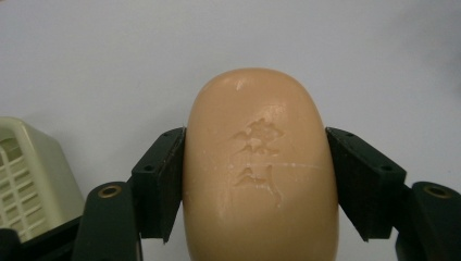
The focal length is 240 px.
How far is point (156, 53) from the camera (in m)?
0.224
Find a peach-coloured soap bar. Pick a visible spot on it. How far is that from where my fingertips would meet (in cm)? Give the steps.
Where the fingertips would meet: at (250, 146), depth ≈ 11.4 cm
Peach-coloured soap bar: at (260, 198), depth ≈ 7.2 cm
Forward = object depth − fingertip depth = 7.2 − 11.4 = -4.2 cm
Right of the fingertips ≈ -0.1 cm
Down from the fingertips ≈ 1.3 cm
Total distance = √(forward² + right² + down²) = √((-4.2)² + (-0.1)² + 1.3²) = 4.4 cm
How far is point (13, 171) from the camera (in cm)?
15.3
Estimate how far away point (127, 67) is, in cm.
21.5
